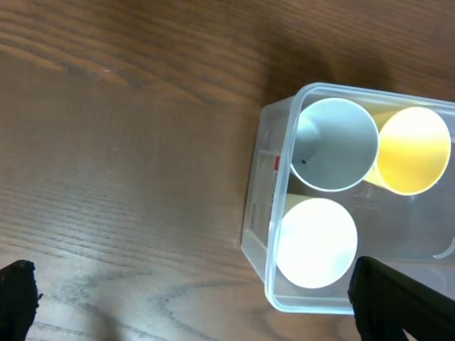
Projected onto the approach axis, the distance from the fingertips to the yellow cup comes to 19.9 cm.
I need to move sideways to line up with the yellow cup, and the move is 20.7 cm right.
